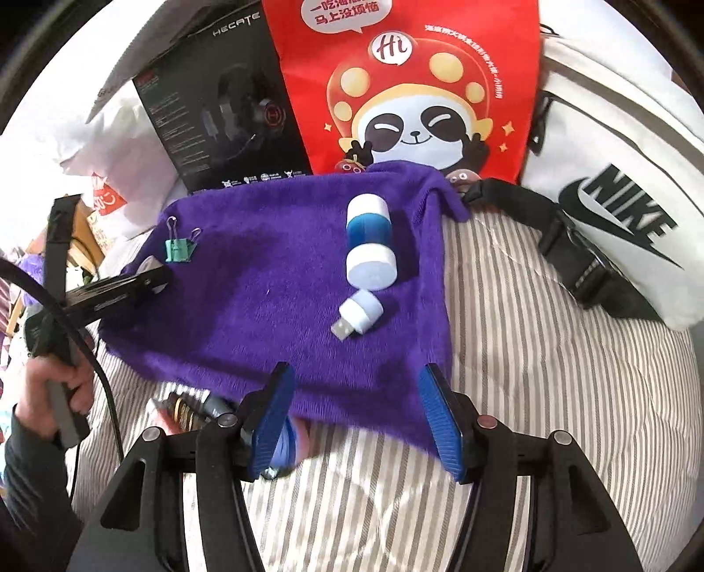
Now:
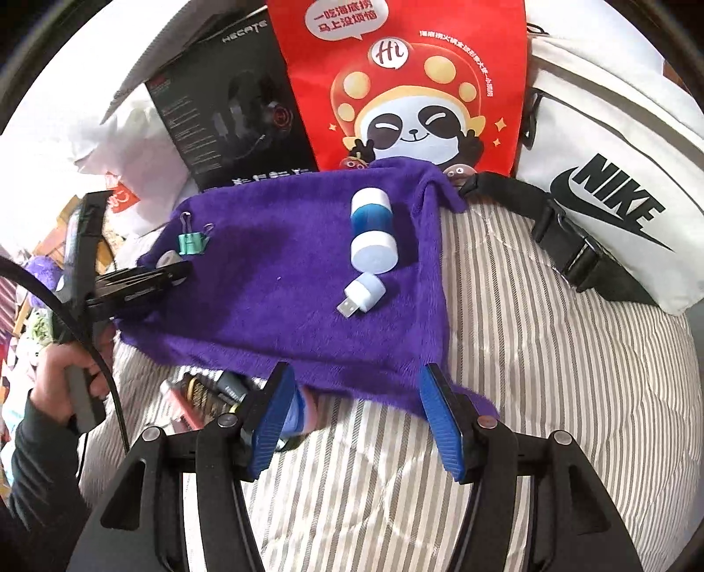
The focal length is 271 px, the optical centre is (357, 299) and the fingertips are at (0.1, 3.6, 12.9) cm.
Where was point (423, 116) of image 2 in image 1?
[426, 117]
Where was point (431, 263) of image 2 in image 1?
[432, 277]
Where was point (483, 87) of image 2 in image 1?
[492, 88]
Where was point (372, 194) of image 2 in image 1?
[370, 202]
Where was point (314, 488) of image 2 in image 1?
[307, 517]
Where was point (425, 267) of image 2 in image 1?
[426, 282]
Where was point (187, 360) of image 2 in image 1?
[171, 379]
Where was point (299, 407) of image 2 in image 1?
[289, 439]
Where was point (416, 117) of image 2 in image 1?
[418, 118]
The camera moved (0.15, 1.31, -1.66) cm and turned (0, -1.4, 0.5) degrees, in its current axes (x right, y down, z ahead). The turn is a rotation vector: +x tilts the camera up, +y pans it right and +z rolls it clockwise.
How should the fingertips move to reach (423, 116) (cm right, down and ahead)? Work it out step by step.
In image 1: (426, 117)
Lens distortion: too large to triangulate
Estimated depth ≈ 21.0 cm
Right of the camera ≈ 6.2 cm
Down from the camera ≈ -17.4 cm
From the fingertips = (right, down, depth) − fingertips = (6.2, -17.4, 21.0) − (0.1, 3.6, 12.9) = (6.1, -21.0, 8.1) cm
Between the fingers? no
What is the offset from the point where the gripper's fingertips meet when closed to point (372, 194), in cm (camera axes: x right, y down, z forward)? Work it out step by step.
In image 1: (370, 202)
Lens distortion: small
Without the rotation = (370, 202) rotated by (0, 1.4, -0.5) degrees = (376, 202)
Shift in y = 202 − 194 = 8 px, too small to triangulate
Estimated depth ≈ 22.4 cm
Right of the camera ≈ 1.3 cm
Down from the camera ≈ -9.1 cm
From the fingertips = (right, down, depth) − fingertips = (1.3, -9.1, 22.4) − (0.1, 3.6, 12.9) = (1.2, -12.7, 9.5) cm
Between the fingers? no
